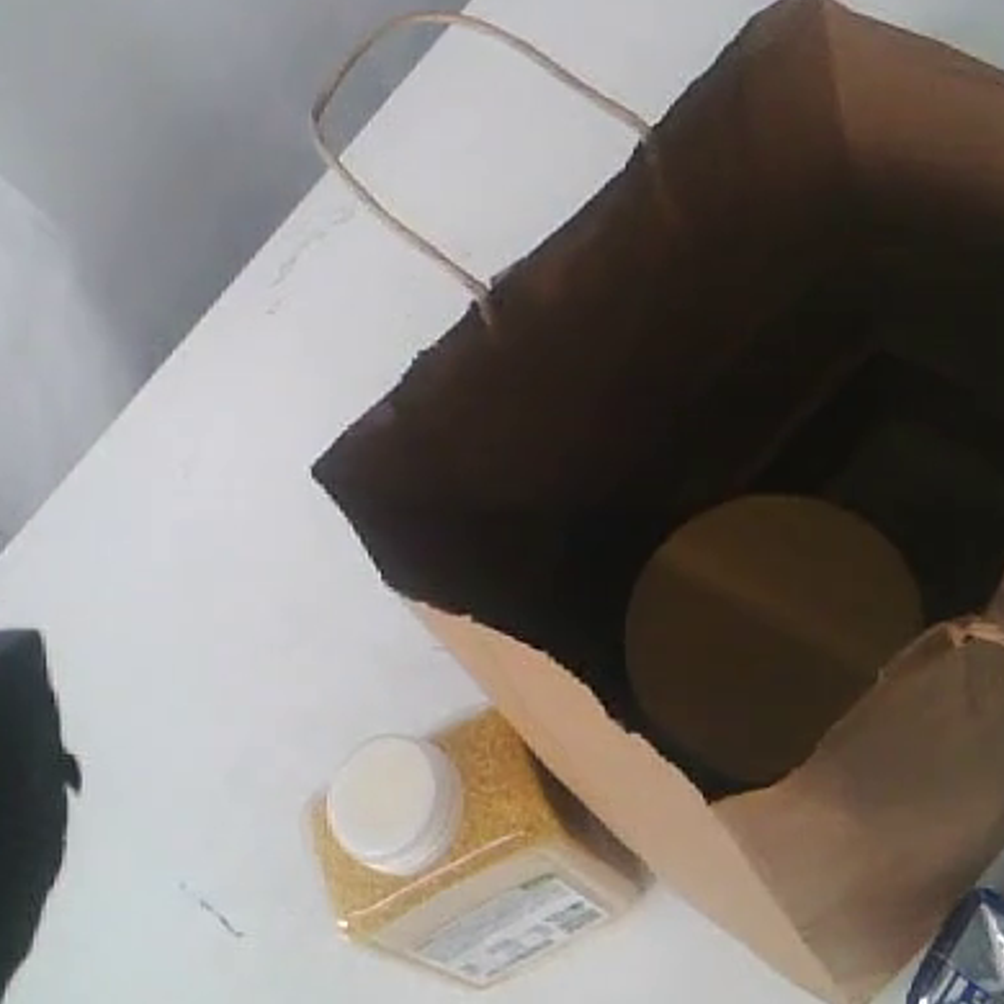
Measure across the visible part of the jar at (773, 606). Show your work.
True size ≈ 9.2 cm
Endpoints: (660, 732), (855, 517)
Size in pixels = √((855 − 660)² + (732 − 517)²) = 290 px
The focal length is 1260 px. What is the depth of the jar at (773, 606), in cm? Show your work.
Depth = focal length × true size ÷ size in pixels = 1260 × 9.2 ÷ 290 = 40.0 cm
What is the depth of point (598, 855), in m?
0.467
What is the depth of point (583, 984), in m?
0.506
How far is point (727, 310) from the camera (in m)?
0.446
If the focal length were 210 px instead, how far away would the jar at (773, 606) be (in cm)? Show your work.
Depth = focal length × true size ÷ size in pixels = 210 × 9.2 ÷ 290 = 6.7 cm
